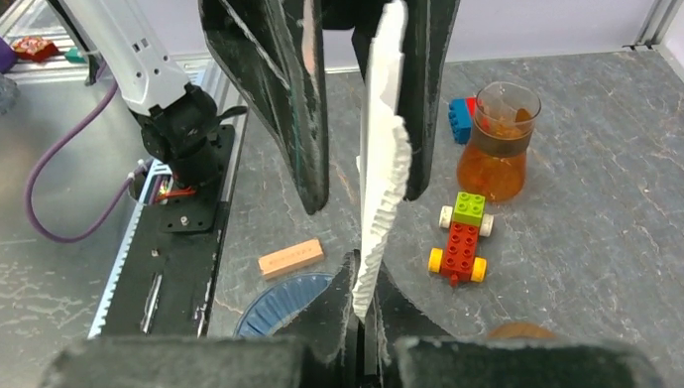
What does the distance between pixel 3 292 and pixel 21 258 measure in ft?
0.154

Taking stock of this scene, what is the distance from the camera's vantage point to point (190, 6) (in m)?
0.762

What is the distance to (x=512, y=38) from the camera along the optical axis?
2.576 feet

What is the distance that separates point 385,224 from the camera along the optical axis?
0.078 m

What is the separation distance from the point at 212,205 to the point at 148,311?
0.150 metres

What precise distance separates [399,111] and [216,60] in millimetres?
68

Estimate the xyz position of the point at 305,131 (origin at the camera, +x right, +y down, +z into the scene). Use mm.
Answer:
(-10, -17, 120)

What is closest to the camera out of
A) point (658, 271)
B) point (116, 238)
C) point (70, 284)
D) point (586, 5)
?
point (658, 271)

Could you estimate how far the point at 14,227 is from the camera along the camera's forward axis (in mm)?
598

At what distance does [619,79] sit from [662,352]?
456 mm

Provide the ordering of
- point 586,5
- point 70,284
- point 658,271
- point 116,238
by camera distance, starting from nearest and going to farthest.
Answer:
point 658,271
point 70,284
point 116,238
point 586,5

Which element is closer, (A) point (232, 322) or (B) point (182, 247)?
(A) point (232, 322)

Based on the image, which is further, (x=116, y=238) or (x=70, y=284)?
(x=116, y=238)

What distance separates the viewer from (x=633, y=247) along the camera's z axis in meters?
0.483

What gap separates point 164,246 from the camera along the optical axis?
0.551 metres

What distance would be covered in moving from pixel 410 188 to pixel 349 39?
2.203 ft

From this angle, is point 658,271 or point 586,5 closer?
point 658,271

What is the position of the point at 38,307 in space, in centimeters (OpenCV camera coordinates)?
(-35.5, 13.3, 51.5)

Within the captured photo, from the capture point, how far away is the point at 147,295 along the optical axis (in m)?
0.508

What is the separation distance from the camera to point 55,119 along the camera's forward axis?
741mm

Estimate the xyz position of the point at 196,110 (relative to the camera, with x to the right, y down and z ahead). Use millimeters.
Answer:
(-168, -97, 514)

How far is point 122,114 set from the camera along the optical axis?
73.6cm

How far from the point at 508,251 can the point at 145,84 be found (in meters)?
0.445
